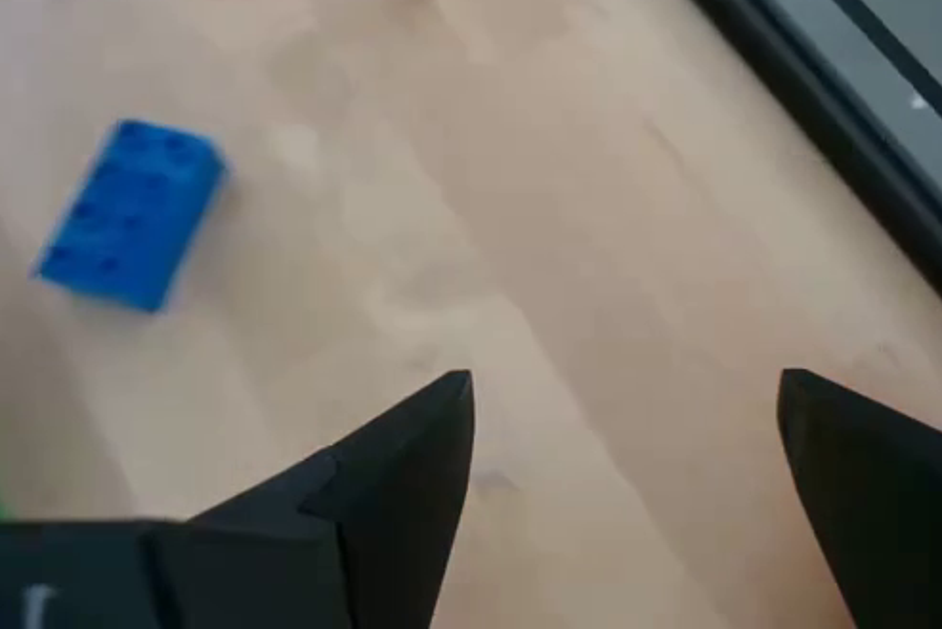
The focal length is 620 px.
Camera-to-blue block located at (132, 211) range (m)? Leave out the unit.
0.202

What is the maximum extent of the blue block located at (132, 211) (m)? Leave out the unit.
0.062

